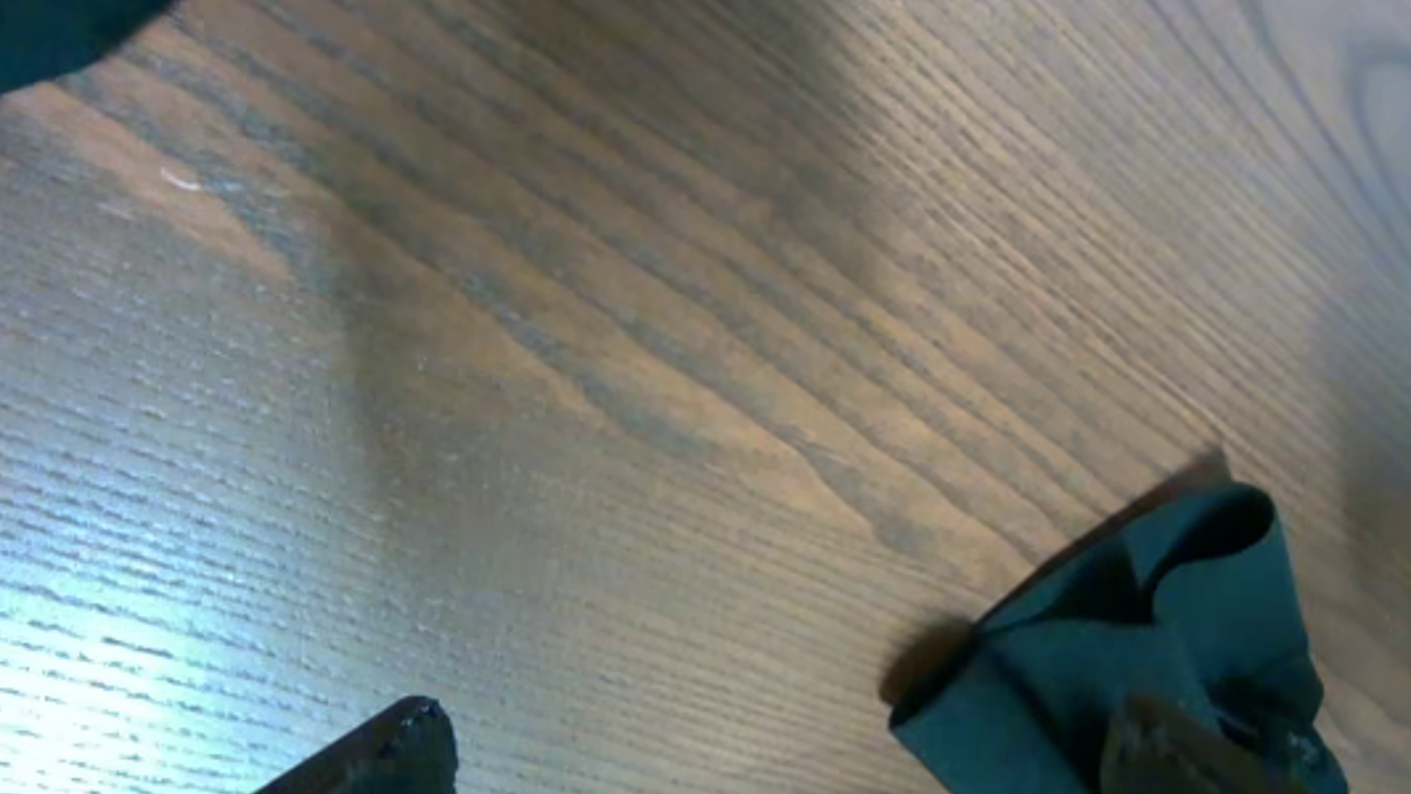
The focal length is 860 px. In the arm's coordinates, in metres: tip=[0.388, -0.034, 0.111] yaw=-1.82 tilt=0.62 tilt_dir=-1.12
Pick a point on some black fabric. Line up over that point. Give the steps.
Black fabric: pixel (17, 17)
Spot straight below the gripper: (510, 539)
Error right in the image ~ -0.085 m
Error up in the image ~ 0.098 m
Image right, in the arm's axes = (cos(yaw), sin(yaw)) = (cos(-1.82), sin(-1.82)) = (-0.247, -0.969)
Image up, in the arm's axes = (-sin(yaw), cos(yaw)) = (0.969, -0.247)
Move = error right * image right + error up * image up = -0.085 * (-0.247, -0.969) + 0.098 * (0.969, -0.247) = (0.116, 0.058) m
Goal = tip + move = (0.388, -0.034) + (0.116, 0.058) = (0.504, 0.024) m
Length of the move = sqrt(0.116**2 + 0.058**2) = 0.130 m
Lined up before moving (within 0.02 m)? 0.130 >= 0.02, so no
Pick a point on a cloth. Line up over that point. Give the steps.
Cloth: pixel (1163, 617)
Spot straight below the gripper: (510, 539)
Error right in the image ~ 0.215 m
Error up in the image ~ -0.042 m
Image right, in the arm's axes = (cos(yaw), sin(yaw)) = (cos(-1.82), sin(-1.82)) = (-0.247, -0.969)
Image up, in the arm's axes = (-sin(yaw), cos(yaw)) = (0.969, -0.247)
Move = error right * image right + error up * image up = 0.215 * (-0.247, -0.969) + (-0.042) * (0.969, -0.247) = (-0.094, -0.198) m
Goal = tip + move = (0.388, -0.034) + (-0.094, -0.198) = (0.294, -0.232) m
Length of the move = sqrt((-0.094)**2 + (-0.198)**2) = 0.219 m
Lined up before moving (within 0.02 m)? 0.219 >= 0.02, so no
